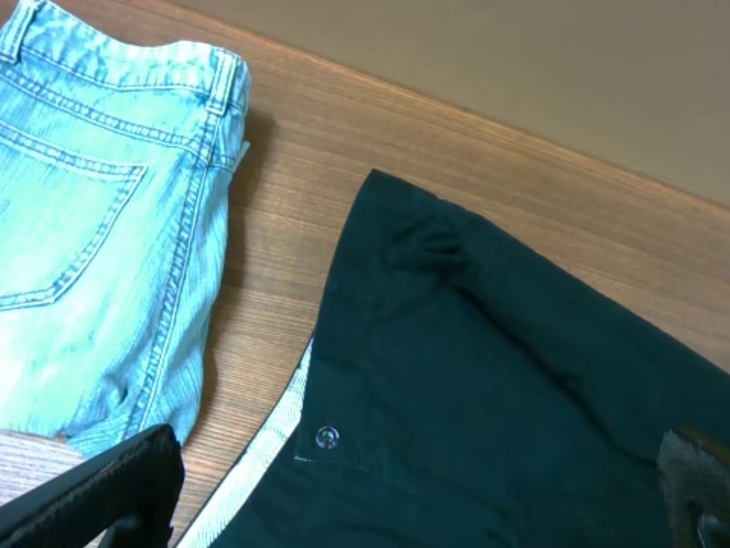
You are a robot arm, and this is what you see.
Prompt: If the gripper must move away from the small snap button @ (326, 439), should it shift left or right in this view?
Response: Right.

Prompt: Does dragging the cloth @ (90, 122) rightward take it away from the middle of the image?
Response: No.

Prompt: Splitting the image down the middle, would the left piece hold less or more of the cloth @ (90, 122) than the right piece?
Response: More.

